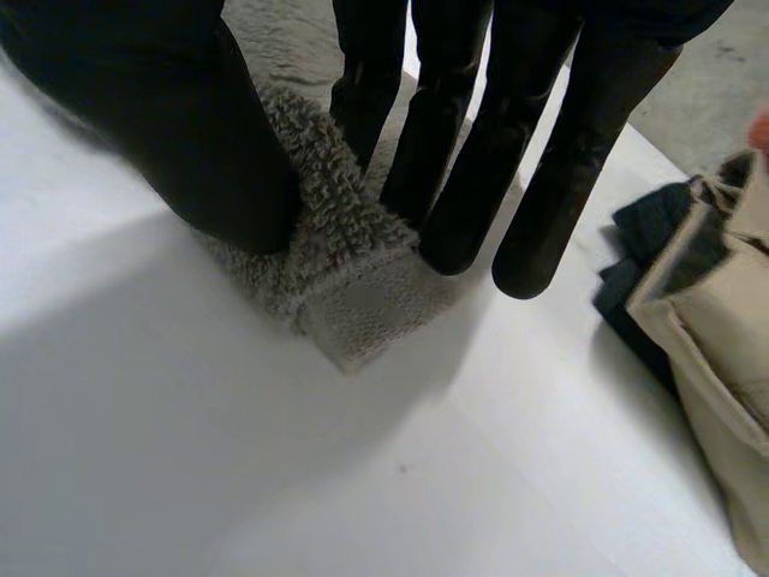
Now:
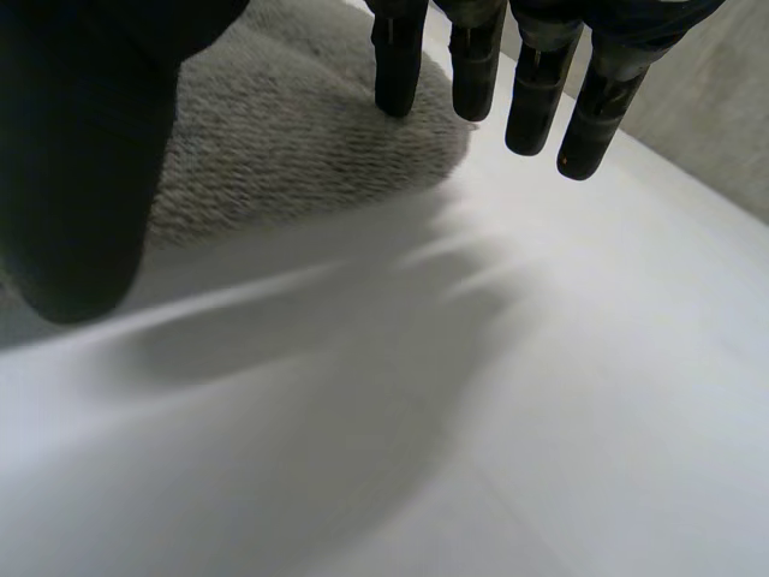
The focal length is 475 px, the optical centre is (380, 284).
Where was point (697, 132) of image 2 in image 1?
out of view
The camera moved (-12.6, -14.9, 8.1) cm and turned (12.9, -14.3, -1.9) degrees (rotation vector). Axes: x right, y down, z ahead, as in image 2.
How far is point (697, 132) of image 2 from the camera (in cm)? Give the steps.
Match in image 1: out of view, so can't triangulate
Depth by eye ~ 53.2 cm
